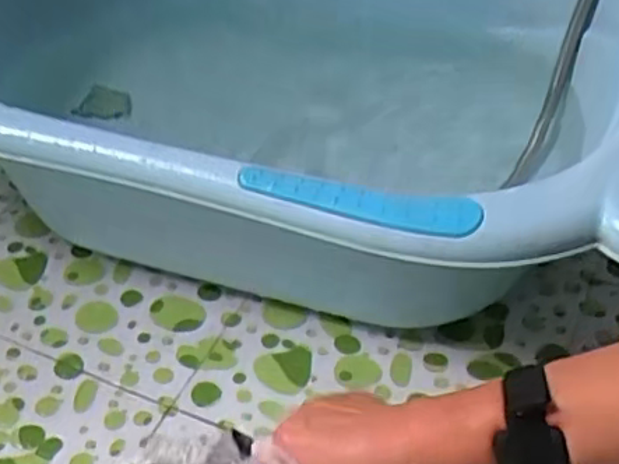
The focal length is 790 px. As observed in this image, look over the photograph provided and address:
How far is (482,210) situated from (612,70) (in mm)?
401

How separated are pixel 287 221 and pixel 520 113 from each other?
1.335 ft

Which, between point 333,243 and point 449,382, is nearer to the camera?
point 333,243

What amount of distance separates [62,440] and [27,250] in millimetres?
235

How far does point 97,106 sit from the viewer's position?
2.839 ft

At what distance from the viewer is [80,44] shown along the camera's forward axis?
968 mm

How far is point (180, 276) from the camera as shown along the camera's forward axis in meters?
0.765

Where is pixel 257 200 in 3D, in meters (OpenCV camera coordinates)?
(-0.036, -0.020, 0.556)

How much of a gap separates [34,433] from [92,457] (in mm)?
60

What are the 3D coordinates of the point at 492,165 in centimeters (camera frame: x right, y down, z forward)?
(18.7, -6.5, 81.9)

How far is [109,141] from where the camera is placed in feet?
1.957

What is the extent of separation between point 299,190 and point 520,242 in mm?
152

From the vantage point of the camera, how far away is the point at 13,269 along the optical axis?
795 mm

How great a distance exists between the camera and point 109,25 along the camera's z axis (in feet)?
3.156

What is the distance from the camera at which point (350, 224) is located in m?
0.534

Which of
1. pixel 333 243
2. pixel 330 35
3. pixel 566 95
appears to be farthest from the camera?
pixel 330 35

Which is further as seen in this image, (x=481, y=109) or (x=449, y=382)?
(x=481, y=109)

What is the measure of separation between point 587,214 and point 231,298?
356mm

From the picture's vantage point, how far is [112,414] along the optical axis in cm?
67.4

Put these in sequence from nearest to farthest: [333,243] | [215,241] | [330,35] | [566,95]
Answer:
1. [333,243]
2. [215,241]
3. [566,95]
4. [330,35]

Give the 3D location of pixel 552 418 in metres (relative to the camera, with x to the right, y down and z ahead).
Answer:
(0.128, 0.099, 0.407)

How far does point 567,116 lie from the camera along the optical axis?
0.835 m
